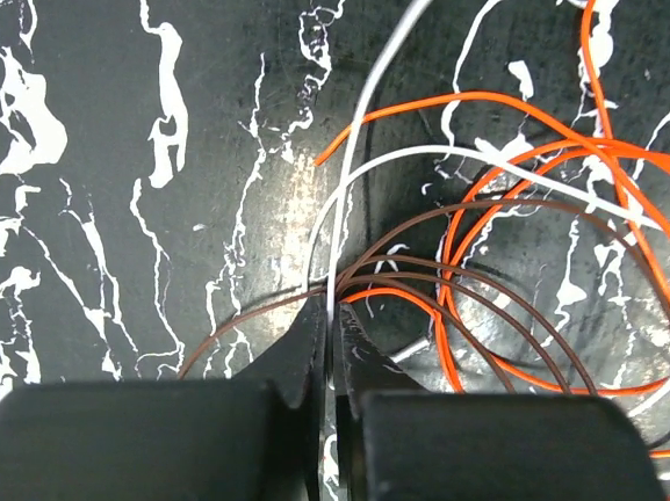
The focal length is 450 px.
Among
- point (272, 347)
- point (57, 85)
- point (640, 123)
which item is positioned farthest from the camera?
point (57, 85)

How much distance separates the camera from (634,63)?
0.123 metres

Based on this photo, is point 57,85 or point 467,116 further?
point 57,85

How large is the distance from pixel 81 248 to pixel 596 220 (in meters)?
0.177

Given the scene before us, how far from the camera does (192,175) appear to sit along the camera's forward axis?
0.154m

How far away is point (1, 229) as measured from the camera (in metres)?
0.173

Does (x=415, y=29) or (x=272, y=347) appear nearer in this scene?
(x=272, y=347)

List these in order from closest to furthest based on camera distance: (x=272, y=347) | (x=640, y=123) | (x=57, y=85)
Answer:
1. (x=272, y=347)
2. (x=640, y=123)
3. (x=57, y=85)

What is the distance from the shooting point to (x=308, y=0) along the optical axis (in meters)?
0.134

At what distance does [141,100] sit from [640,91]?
152 mm

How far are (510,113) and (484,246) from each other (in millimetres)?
41

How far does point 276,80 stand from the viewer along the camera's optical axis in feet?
0.464

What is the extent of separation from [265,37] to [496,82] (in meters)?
0.071

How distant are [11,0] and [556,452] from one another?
0.197 meters

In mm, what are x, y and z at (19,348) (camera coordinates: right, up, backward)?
(-131, -41, -187)

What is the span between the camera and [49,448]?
0.031 metres

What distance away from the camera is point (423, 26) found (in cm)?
13.0

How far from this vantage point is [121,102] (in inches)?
5.99

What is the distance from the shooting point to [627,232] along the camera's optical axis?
134 millimetres

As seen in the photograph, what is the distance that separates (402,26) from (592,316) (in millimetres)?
107

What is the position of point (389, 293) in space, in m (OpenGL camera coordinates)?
(0.018, -0.015, -0.152)

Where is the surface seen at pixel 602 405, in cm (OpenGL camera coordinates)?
(2.0, -1.2, -3.4)
